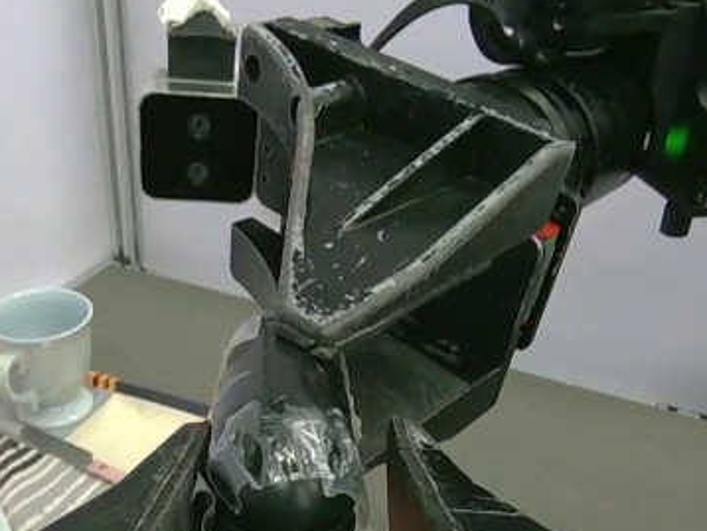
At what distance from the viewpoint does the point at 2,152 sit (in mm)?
757

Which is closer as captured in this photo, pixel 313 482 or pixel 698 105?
pixel 313 482

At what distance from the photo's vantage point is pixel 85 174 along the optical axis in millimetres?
884

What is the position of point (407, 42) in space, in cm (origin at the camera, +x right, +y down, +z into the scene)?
(4.9, -20.7, 74.9)

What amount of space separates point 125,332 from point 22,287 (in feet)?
0.472

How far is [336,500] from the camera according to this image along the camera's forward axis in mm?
110

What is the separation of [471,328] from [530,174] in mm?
52

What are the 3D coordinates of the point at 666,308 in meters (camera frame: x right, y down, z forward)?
(0.299, 0.043, 0.762)

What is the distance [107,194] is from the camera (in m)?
0.929

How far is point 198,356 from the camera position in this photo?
744mm

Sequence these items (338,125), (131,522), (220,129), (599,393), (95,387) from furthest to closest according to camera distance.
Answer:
(599,393)
(95,387)
(220,129)
(338,125)
(131,522)

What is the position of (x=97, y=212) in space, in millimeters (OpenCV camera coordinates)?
(-308, -64, 917)

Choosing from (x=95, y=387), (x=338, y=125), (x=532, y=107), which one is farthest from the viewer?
(x=95, y=387)

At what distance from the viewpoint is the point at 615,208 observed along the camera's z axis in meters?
0.744

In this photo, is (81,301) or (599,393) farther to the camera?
(599,393)

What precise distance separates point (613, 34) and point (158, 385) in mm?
543

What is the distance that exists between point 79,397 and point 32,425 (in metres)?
0.046

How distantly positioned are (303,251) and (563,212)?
0.081m

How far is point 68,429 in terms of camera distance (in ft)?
2.037

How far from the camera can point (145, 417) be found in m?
0.641

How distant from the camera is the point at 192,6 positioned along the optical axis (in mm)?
271

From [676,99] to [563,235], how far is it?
0.096 meters

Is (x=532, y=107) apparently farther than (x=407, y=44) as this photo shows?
No
